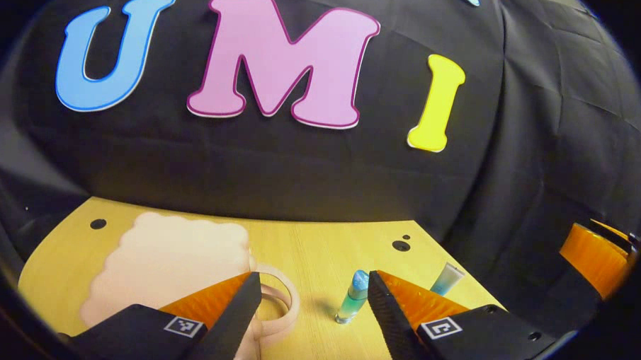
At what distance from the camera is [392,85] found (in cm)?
45.2

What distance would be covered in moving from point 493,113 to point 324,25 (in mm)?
628

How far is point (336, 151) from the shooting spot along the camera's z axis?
1.658 ft

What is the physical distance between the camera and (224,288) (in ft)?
0.362

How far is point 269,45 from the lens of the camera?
13.73 inches

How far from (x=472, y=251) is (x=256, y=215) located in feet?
2.569

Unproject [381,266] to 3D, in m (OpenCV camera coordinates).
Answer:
(0.146, 0.236, 0.494)

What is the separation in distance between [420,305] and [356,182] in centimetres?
48.6

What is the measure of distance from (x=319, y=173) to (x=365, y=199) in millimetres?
168

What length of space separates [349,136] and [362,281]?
0.341 m

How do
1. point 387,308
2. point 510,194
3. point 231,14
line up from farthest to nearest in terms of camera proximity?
point 510,194, point 231,14, point 387,308

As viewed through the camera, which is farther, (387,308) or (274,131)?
(274,131)

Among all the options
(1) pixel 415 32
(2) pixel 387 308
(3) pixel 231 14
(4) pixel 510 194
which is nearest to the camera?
(2) pixel 387 308

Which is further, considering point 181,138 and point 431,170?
point 431,170

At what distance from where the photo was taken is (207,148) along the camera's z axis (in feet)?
1.426

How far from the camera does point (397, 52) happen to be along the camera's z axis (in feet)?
1.369

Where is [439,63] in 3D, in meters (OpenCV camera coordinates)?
(0.309, -0.336, 0.451)

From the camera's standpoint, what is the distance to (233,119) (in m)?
0.409

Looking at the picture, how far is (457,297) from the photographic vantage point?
0.397 meters

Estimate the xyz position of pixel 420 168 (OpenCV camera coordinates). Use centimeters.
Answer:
(27.9, -3.4, 59.0)

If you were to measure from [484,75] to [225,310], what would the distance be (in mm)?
841

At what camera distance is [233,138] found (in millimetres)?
433

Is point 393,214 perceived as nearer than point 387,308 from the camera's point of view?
No
